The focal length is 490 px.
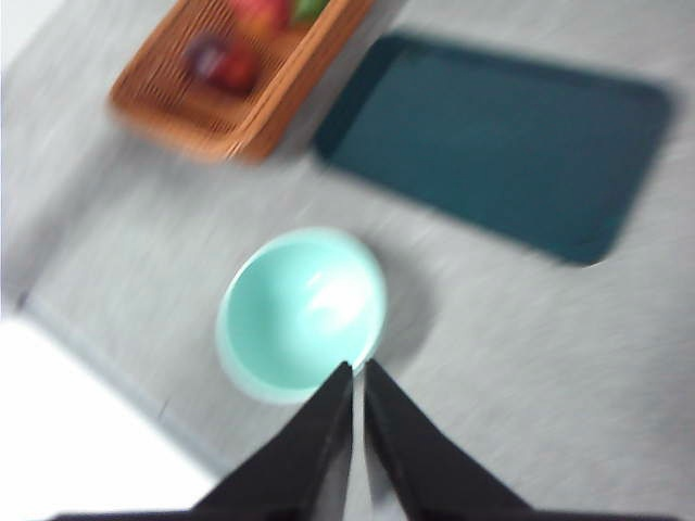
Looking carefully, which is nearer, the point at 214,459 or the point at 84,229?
the point at 214,459

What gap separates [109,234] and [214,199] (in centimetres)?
12.0

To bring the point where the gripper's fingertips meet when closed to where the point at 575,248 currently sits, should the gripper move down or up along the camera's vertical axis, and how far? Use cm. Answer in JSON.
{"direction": "up", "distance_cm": 3.7}

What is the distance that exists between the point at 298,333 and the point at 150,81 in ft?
1.026

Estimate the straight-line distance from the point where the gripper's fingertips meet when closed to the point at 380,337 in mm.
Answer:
248

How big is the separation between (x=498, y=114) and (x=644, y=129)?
0.107 metres

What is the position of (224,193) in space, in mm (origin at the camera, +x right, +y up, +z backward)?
(-127, 63, -472)

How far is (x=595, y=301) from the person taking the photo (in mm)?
331

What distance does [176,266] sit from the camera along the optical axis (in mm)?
457

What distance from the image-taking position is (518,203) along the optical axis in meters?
0.371

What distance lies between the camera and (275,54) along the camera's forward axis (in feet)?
1.676

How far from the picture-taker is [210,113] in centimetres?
50.9

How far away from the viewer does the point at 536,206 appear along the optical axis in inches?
14.39

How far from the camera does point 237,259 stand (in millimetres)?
438

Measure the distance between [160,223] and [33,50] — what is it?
41.8cm

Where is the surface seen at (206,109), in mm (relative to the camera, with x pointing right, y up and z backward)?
(-156, 157, -514)

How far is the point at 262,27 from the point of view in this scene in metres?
0.504

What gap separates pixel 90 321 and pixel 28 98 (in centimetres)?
36.8

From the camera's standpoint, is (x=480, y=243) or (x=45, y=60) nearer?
(x=480, y=243)

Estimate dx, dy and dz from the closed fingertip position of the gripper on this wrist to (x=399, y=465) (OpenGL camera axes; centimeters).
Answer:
(0.6, -0.2, 4.7)

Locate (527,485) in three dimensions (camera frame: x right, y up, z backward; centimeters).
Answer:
(10.5, -14.0, -30.3)

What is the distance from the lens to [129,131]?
0.551 m

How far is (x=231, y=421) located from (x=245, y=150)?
0.228 meters

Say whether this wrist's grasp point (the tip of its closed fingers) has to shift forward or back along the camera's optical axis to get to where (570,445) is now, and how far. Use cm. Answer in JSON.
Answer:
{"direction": "forward", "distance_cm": 18.0}

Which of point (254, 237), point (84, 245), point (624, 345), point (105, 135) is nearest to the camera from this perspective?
point (624, 345)

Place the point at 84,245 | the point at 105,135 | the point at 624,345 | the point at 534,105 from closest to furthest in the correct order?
the point at 624,345 → the point at 534,105 → the point at 84,245 → the point at 105,135

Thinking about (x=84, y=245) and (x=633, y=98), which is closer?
(x=633, y=98)
